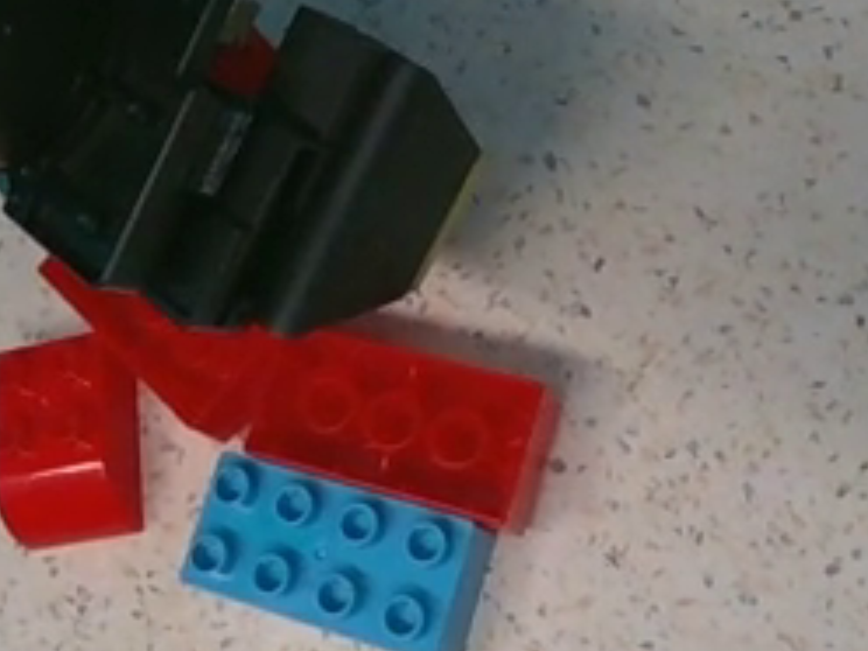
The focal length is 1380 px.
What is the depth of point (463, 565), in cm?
29.1
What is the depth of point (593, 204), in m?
0.326
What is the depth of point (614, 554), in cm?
30.0
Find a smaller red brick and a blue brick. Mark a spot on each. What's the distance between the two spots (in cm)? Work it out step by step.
Smaller red brick: pixel (64, 446), depth ≈ 33.0 cm
Blue brick: pixel (341, 554), depth ≈ 30.0 cm
Gap in the image plane ≈ 7.1 cm
Depth gap = 33.0 − 30.0 = 3.0 cm
Total distance = √(gap in the image plane² + depth gap²) = √(7.1² + 3.0²) = 7.7 cm
